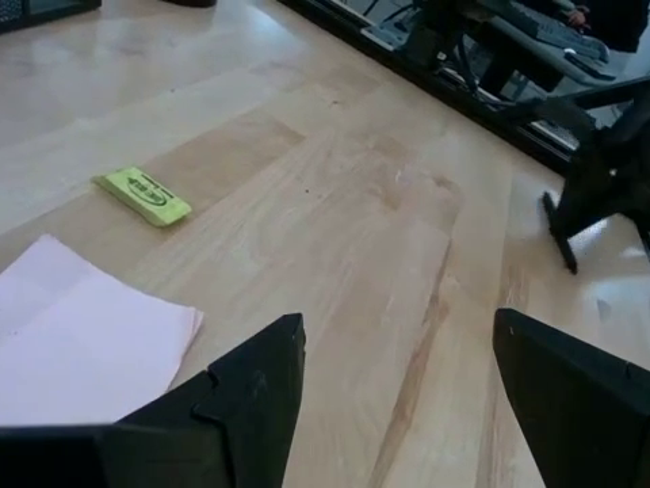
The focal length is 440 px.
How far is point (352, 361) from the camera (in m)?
0.217
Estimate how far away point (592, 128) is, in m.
0.371
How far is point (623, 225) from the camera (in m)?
0.540
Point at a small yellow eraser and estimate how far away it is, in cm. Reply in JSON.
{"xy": [127, 183], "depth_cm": 22.7}
